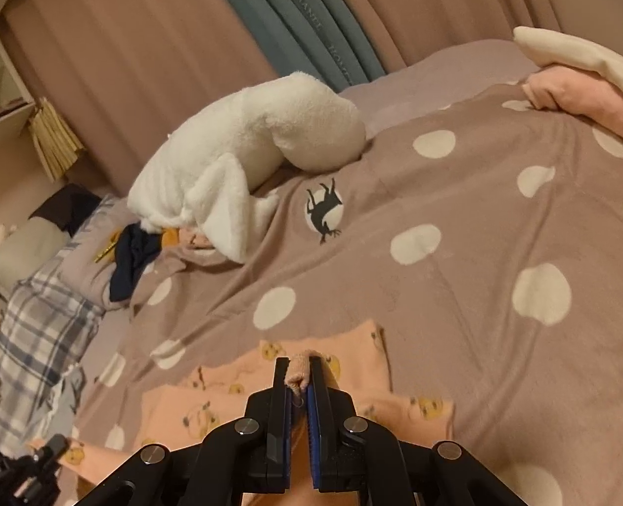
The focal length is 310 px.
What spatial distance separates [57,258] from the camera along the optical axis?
800mm

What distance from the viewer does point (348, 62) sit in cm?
97.1

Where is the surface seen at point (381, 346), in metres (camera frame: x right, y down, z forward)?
(0.062, 0.080, 0.252)

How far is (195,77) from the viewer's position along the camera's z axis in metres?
1.055

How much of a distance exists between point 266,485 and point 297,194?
1.488 feet

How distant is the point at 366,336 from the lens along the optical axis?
259mm

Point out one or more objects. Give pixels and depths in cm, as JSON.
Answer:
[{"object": "white fleece garment", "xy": [247, 147], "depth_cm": 46.5}]

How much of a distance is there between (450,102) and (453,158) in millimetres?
234

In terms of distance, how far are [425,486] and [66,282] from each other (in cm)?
101.7

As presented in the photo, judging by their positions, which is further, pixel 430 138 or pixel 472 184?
pixel 430 138

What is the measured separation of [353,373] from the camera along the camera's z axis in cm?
24.0

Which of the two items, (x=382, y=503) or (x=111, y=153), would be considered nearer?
(x=382, y=503)

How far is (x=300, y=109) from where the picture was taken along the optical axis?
39.8 cm

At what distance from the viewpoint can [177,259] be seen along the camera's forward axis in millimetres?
536

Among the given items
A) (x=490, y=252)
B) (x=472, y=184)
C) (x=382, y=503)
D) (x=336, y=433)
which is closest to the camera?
(x=382, y=503)

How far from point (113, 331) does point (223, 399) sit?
561mm

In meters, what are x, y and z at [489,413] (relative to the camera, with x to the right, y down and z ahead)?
(0.130, 0.110, 0.168)

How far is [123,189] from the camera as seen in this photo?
1.361 m
